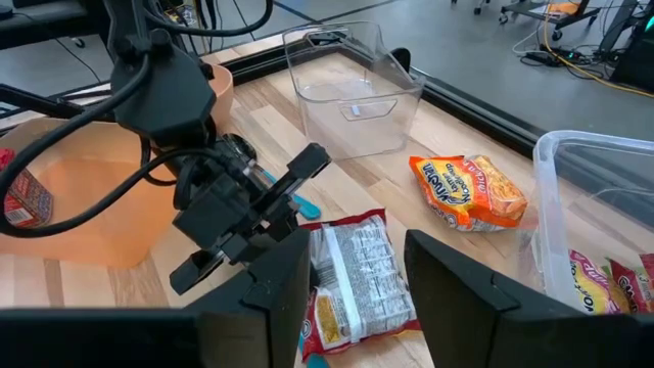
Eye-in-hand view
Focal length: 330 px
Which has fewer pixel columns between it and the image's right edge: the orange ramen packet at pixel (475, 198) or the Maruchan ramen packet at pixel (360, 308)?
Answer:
The orange ramen packet
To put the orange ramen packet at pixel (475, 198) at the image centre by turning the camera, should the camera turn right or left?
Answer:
Right
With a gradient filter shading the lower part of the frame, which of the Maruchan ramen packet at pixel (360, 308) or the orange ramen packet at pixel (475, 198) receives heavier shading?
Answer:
The Maruchan ramen packet
